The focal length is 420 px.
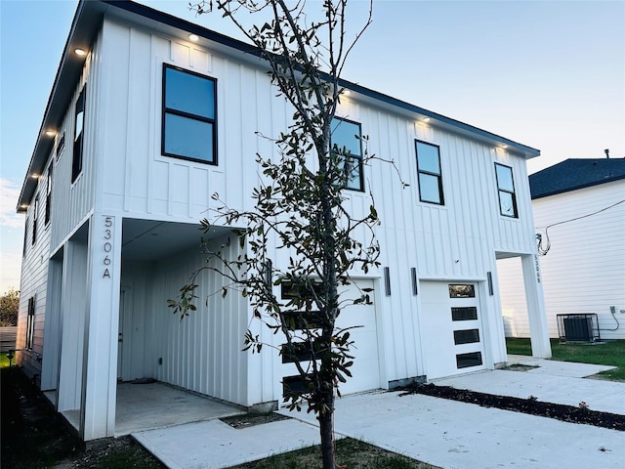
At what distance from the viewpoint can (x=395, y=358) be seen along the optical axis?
291 inches

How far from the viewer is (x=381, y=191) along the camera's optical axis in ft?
25.8

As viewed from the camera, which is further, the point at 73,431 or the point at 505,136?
the point at 505,136

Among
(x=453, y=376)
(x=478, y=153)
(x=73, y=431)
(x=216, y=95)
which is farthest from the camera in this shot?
(x=478, y=153)

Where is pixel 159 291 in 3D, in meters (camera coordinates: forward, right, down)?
(8.95, -3.27, 1.22)

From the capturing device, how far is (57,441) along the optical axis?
4945mm

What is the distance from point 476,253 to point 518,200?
8.33ft

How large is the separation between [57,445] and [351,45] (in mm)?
5251

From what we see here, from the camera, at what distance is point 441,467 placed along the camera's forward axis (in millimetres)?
3566

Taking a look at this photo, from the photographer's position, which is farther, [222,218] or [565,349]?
[565,349]

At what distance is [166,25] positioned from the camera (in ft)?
18.6

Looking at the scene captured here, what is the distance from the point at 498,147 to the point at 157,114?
834 cm

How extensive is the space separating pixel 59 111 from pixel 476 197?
9.01 metres

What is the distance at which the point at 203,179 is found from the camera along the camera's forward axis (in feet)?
19.1

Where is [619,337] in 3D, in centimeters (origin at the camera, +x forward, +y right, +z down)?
(1292, 949, 318)

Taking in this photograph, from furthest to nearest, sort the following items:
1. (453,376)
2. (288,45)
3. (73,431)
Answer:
(453,376)
(73,431)
(288,45)

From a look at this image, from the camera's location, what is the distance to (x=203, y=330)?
276 inches

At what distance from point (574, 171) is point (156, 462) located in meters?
16.9

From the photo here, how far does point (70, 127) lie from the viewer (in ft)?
24.6

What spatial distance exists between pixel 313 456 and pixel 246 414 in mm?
1986

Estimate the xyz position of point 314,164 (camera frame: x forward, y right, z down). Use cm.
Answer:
(704, 4, -117)

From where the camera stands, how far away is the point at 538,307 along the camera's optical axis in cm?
1030

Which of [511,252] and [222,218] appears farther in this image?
[511,252]
